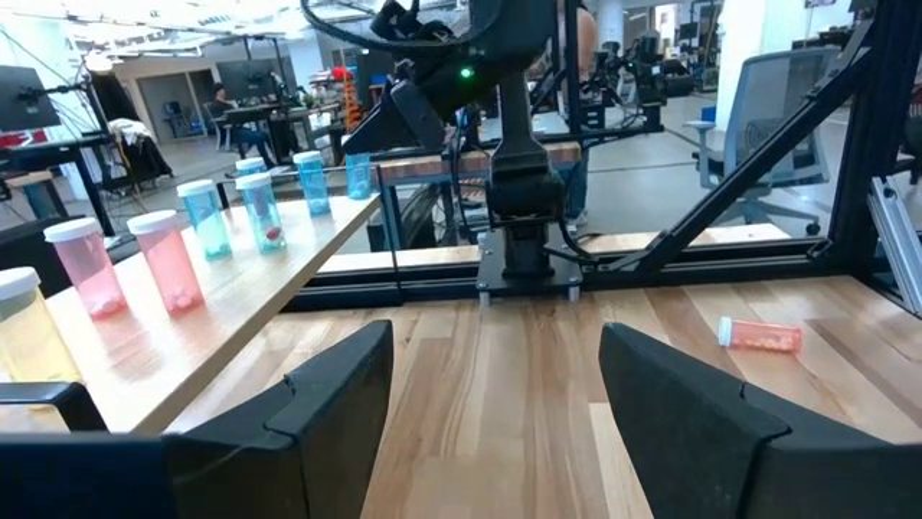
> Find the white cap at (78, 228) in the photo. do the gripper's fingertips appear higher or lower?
lower
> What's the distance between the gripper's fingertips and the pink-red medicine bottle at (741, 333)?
about 40.8 cm
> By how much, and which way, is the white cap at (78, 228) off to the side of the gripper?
left by 24.8 cm
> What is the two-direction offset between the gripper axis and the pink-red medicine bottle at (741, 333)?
right by 24.6 cm and down by 15.3 cm
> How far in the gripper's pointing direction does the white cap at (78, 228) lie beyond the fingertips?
about 17.7 cm
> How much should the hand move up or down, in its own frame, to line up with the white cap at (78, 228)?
down by 2.1 cm
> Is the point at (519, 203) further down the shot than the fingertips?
no
